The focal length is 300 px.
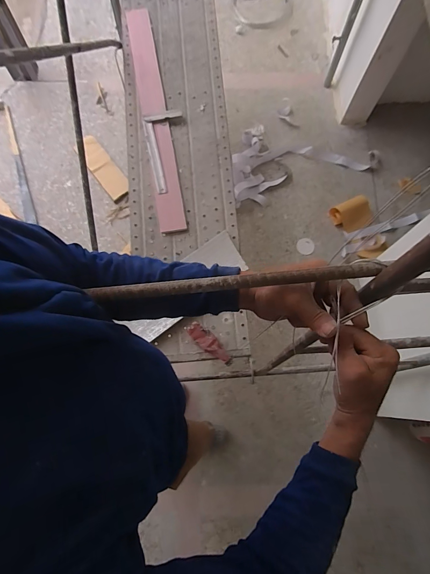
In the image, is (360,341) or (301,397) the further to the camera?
(301,397)

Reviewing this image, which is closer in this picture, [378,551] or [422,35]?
[378,551]

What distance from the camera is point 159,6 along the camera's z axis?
166.4 centimetres

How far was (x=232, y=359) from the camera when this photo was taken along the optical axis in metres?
1.074

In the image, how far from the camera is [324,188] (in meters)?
1.962

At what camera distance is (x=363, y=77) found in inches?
75.09

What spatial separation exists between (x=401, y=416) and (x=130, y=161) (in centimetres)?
154.6

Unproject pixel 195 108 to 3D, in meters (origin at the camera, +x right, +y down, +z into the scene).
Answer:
(-0.084, -0.714, 1.480)

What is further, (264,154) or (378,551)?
(264,154)

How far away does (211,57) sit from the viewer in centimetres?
154.6

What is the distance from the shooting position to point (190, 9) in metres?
1.636

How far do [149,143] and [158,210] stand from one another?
0.302 metres

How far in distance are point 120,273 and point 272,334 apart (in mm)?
1306

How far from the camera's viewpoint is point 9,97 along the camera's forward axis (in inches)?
82.63

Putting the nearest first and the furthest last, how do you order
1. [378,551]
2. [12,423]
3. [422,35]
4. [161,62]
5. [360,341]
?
[12,423]
[360,341]
[378,551]
[161,62]
[422,35]

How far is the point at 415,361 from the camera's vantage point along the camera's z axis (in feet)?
3.483

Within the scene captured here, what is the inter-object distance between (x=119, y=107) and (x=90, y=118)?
0.628ft

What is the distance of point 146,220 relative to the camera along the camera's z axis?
1.261 metres

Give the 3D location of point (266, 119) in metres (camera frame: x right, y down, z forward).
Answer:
(0.314, -0.950, 2.103)

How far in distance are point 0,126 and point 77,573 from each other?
7.842 feet

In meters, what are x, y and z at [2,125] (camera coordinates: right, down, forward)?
(-1.235, -0.873, 1.969)

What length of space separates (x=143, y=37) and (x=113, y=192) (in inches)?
27.48

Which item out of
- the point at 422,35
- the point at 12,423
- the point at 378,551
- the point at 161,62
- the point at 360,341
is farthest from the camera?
the point at 422,35
